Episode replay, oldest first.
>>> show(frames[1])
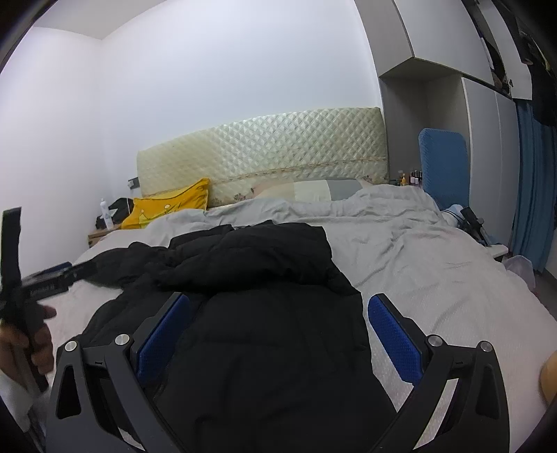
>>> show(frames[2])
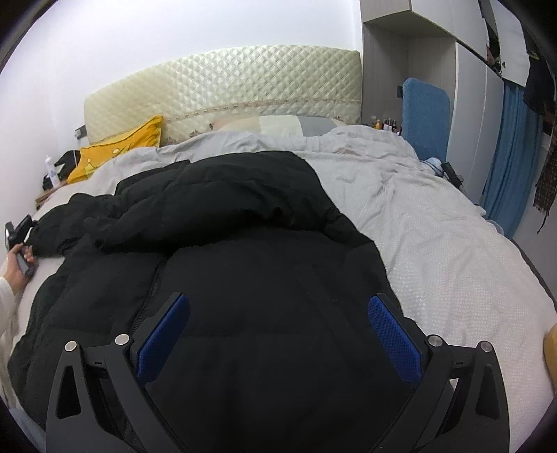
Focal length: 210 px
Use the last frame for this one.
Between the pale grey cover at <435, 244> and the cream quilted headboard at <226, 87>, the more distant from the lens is the cream quilted headboard.
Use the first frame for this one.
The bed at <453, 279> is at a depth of 35.9 cm.
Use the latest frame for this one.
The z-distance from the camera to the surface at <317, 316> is 19.0 cm.
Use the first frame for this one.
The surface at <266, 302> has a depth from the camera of 36.5 cm.
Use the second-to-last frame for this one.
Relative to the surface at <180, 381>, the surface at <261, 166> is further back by 108.7 cm.
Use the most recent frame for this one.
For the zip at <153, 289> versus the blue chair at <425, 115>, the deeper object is the blue chair.
